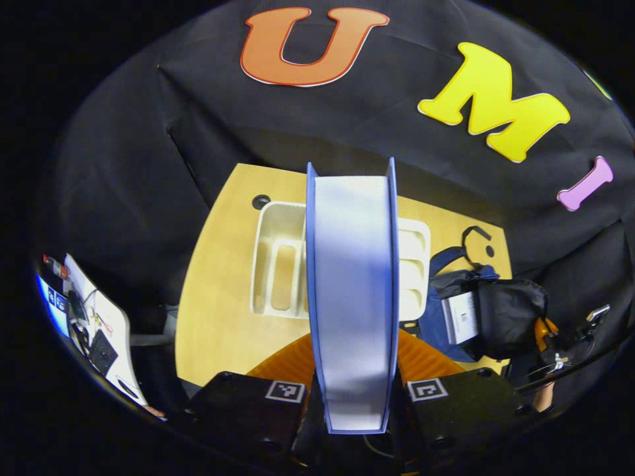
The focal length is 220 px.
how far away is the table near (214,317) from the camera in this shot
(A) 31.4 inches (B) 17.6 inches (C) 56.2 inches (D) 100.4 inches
B
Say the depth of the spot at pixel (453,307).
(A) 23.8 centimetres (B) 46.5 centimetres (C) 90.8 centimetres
B
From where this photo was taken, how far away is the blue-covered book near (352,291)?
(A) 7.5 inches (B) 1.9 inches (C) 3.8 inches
C
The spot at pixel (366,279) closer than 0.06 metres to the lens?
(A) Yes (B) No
B
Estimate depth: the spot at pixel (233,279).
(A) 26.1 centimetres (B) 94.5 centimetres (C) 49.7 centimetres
C
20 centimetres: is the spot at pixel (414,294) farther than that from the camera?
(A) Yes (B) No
A
